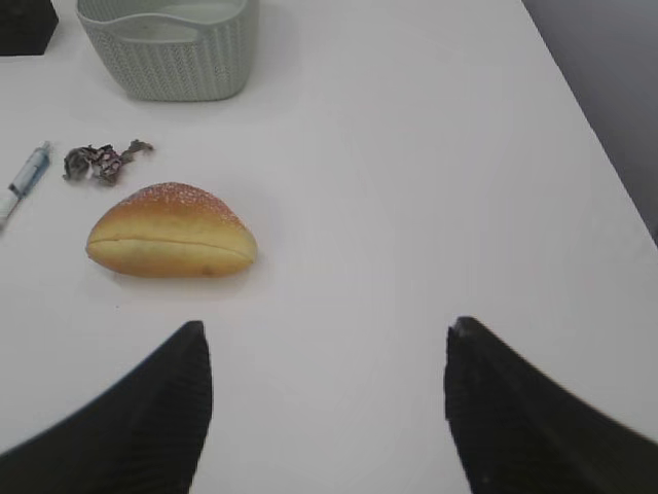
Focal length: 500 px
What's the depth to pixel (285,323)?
36.3 cm.
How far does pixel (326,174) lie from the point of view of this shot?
45.0 cm.
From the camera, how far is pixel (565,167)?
45.8 cm.
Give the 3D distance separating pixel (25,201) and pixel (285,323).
24.6 cm.
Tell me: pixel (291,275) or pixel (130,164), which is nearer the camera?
Pixel (291,275).
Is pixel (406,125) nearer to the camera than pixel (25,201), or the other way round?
Pixel (25,201).
